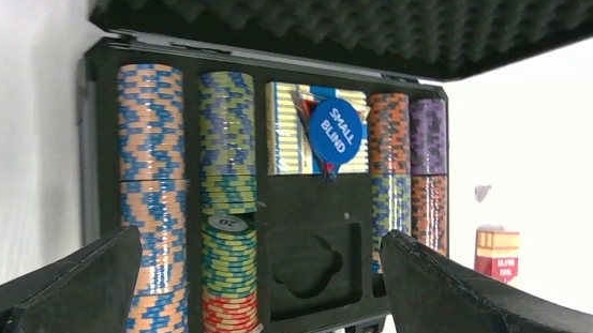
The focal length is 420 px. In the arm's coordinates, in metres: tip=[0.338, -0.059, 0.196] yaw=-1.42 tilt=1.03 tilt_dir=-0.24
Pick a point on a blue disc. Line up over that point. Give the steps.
Blue disc: at (337, 133)
Where the gripper would land: (158, 227)
Gap right in the image ≈ 0.128 m
Gap up in the image ≈ 0.064 m
Image right, in the arm's axes = (cos(yaw), sin(yaw)) = (cos(-1.42), sin(-1.42)) = (0.150, -0.989)
Image up, in the arm's axes = (-sin(yaw), cos(yaw)) = (0.989, 0.150)
Move = gap right × image right + gap up × image up = 0.128 × (0.150, -0.989) + 0.064 × (0.989, 0.150) = (0.082, -0.117) m
Target = tip + move = (0.338, -0.059) + (0.082, -0.117) = (0.420, -0.176) m
Distance to move = √(0.082² + (-0.117)²) = 0.143 m
Lined up already (within 0.02 m)? 0.143 ≥ 0.02, so no
